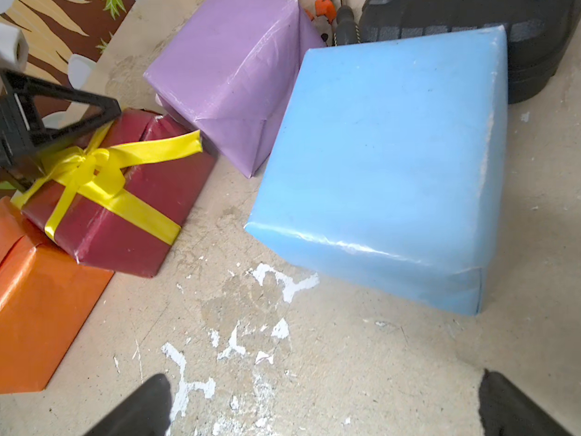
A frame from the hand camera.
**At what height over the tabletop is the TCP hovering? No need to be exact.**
5 inches.

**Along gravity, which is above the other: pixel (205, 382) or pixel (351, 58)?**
Pixel (351, 58).

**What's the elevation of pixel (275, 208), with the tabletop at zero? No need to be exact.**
3 inches.

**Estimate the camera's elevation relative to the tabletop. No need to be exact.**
9 inches.

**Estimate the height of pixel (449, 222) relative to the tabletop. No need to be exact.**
3 inches.

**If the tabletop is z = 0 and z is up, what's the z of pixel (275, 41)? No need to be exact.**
3 inches.

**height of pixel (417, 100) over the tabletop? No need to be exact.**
3 inches.

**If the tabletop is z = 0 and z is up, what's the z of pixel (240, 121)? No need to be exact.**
2 inches.

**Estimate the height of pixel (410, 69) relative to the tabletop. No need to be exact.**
3 inches.

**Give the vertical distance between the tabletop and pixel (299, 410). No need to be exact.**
0 inches.

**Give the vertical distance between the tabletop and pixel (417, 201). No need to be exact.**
3 inches.

